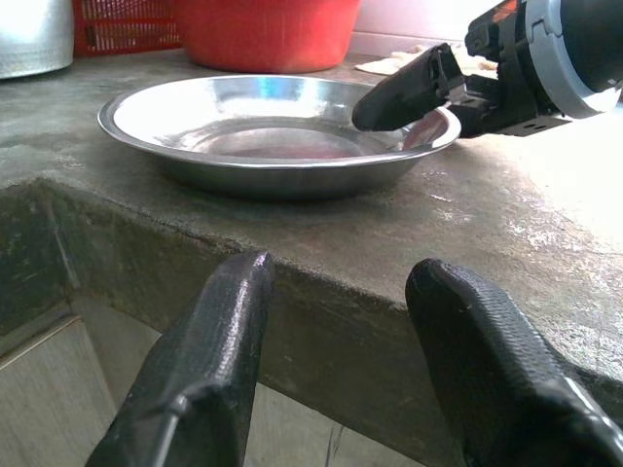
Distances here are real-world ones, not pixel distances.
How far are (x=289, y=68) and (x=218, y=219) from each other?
1.197ft

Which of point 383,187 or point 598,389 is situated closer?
point 598,389

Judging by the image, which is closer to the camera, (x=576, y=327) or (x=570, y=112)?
(x=576, y=327)

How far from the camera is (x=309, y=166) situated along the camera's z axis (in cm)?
15.2

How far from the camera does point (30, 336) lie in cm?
22.4

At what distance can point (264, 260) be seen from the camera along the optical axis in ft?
0.300

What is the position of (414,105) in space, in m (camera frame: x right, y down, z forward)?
(0.054, -0.068, 0.210)

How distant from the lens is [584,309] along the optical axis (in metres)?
0.128

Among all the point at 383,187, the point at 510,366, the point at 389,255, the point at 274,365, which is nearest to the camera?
the point at 510,366

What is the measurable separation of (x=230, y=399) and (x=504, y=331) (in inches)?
1.77

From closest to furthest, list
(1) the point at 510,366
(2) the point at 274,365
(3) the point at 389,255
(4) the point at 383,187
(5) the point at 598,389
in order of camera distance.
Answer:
(1) the point at 510,366, (5) the point at 598,389, (3) the point at 389,255, (2) the point at 274,365, (4) the point at 383,187

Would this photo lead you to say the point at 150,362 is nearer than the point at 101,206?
Yes

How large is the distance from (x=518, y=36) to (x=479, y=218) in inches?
3.39

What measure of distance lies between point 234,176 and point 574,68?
152mm

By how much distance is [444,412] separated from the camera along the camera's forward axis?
0.079 metres

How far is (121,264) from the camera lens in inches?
7.76

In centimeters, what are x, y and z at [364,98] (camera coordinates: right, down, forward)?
(3.1, -8.1, 23.9)

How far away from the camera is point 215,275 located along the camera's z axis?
0.263 feet

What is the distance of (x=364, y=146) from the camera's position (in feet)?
0.834

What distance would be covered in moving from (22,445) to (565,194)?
34.7 cm

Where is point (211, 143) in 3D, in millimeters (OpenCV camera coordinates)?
(-64, -56, 249)

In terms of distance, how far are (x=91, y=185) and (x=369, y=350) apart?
0.153 metres

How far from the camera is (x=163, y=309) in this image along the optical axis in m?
0.199
